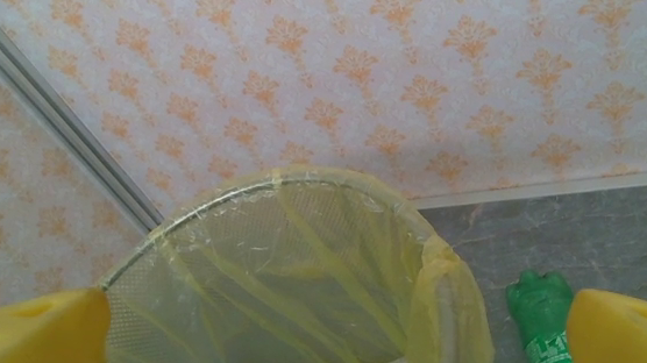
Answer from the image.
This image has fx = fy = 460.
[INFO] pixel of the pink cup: can't see any pink cup
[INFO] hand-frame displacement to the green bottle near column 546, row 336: 182 millimeters to the right, 256 millimeters down, 212 millimeters forward
